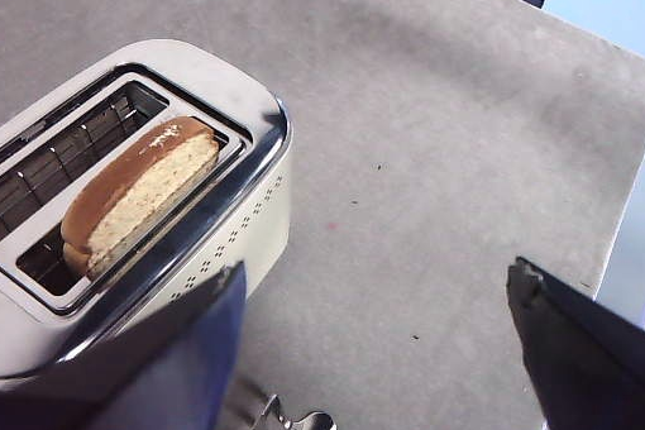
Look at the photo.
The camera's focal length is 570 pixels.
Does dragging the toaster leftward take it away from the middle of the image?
yes
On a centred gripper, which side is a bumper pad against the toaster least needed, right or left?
right
